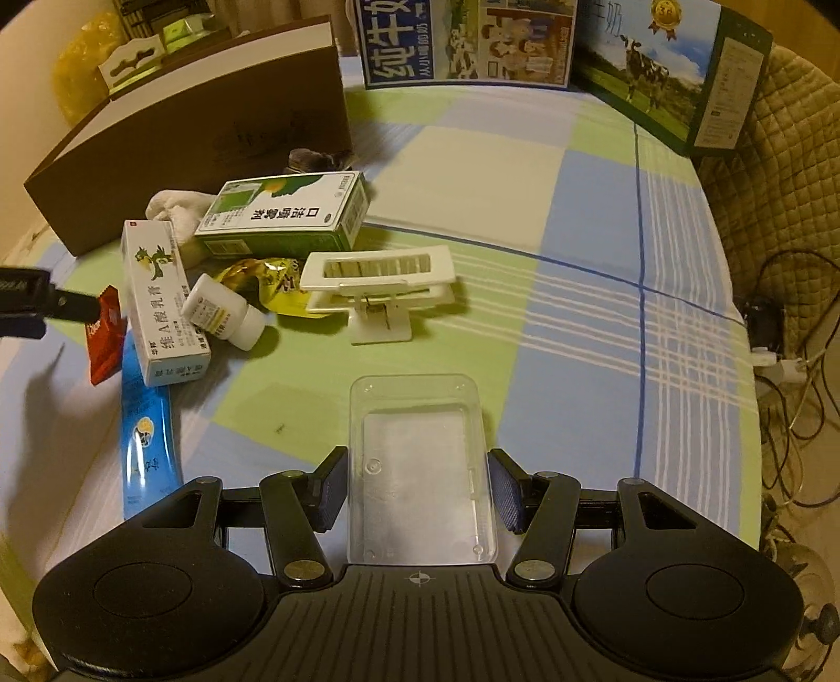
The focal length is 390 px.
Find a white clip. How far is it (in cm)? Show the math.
Pixel: (377, 287)
Opposite edges: (309, 299), (451, 291)
Size in the image = sqrt((451 - 309)**2 + (299 - 291)**2) = 142 px
Physical size ~ 8.2 cm
Depth = focal length * physical size / size in the image = 390 * 8.2 / 142 = 22.5 cm
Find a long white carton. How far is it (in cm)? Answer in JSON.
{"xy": [173, 351], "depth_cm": 18.3}
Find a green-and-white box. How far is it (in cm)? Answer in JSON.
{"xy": [298, 214], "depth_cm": 22.6}
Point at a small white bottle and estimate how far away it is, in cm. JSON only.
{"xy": [214, 309], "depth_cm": 19.4}
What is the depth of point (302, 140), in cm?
29.4
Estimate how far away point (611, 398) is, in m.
0.20
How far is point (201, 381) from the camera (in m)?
0.21
